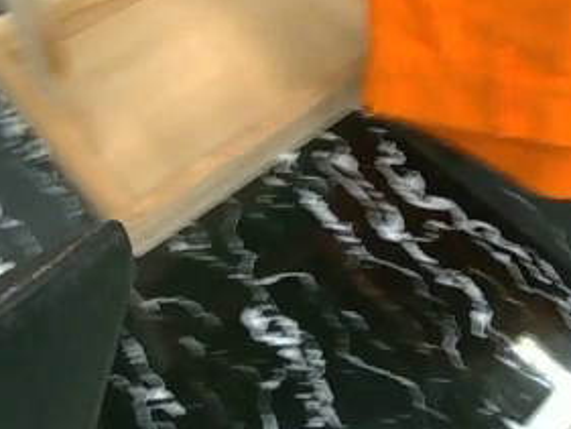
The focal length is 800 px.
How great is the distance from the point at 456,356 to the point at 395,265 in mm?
86

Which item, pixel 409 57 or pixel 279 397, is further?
pixel 279 397

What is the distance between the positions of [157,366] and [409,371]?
0.604 ft

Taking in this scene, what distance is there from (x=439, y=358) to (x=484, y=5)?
27.2 centimetres

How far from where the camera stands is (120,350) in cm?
60.4

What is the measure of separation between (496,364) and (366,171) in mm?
193

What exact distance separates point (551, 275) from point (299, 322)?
0.207m

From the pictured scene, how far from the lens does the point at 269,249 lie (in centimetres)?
64.3

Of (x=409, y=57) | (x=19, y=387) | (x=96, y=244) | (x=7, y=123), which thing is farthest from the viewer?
(x=7, y=123)

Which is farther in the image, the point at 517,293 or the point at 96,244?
the point at 517,293

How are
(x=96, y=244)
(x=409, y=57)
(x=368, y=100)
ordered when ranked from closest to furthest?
(x=96, y=244)
(x=409, y=57)
(x=368, y=100)

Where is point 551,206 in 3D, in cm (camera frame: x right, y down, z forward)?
(22.9, -0.7, 66.2)

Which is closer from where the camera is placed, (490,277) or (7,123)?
(490,277)

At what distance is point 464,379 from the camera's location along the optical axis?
592 mm

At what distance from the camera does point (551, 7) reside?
0.429 metres

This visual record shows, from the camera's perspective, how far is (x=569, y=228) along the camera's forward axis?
651mm

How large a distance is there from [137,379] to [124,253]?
46.0 centimetres

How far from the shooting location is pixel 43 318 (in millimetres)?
113

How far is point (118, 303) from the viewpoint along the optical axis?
149mm

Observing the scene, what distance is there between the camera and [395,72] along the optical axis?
53.7cm

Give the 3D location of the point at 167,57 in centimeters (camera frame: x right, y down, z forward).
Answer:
(-10.6, -14.3, 72.6)

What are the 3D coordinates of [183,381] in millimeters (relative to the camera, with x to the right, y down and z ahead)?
(-71, 118, 593)

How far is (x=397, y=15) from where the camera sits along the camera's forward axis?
51.9 centimetres
